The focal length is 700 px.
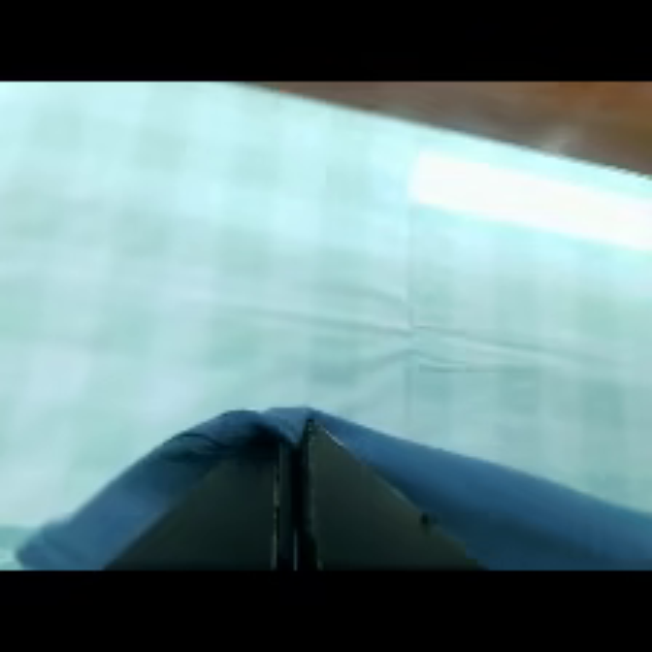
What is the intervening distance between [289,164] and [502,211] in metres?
0.193

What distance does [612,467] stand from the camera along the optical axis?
0.559 metres

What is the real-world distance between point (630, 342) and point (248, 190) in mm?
350

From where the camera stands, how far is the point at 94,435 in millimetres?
470

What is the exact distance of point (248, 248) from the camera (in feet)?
1.790

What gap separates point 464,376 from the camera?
1.813 feet

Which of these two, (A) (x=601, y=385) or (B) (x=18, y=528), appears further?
(A) (x=601, y=385)

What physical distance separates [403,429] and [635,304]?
25.7 cm

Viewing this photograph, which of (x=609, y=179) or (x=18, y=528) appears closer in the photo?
(x=18, y=528)

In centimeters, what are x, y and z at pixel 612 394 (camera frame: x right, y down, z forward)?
(25.7, 4.8, 58.1)

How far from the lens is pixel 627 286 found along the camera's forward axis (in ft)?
2.039

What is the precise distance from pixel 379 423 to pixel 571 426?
0.164m

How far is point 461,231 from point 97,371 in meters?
0.321

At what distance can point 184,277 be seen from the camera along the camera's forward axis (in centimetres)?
52.4

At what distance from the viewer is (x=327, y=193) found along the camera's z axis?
58.0 centimetres

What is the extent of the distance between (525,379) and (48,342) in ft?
1.202

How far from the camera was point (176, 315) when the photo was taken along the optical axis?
0.512 metres

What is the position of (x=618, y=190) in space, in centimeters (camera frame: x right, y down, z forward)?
(29.5, -13.8, 65.6)

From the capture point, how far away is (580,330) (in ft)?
1.950

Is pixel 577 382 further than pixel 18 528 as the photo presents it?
Yes

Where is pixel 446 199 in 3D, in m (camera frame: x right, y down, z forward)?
(0.124, -0.120, 0.606)
